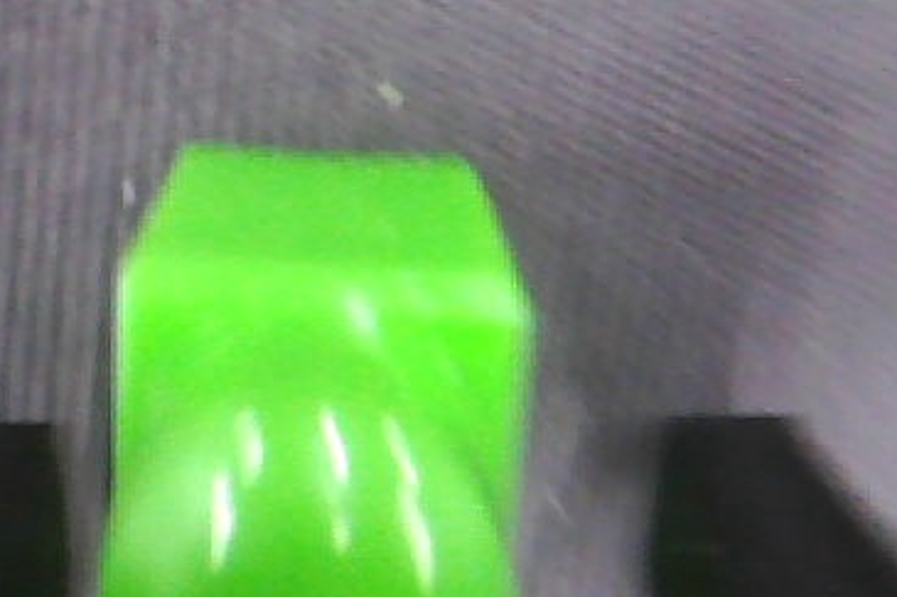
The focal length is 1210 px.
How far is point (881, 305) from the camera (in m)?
0.126
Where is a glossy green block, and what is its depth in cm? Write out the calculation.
Location: (325, 308)
Opposite edges: (117, 468), (515, 489)
Size in the image = sqrt((515 - 117)^2 + (489 - 468)^2) = 399 px
Actual size: about 3.2 cm
Depth = focal length * actual size / size in the image = 1210 * 3.2 / 399 = 9.7 cm
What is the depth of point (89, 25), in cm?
12.1
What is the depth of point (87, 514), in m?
0.122
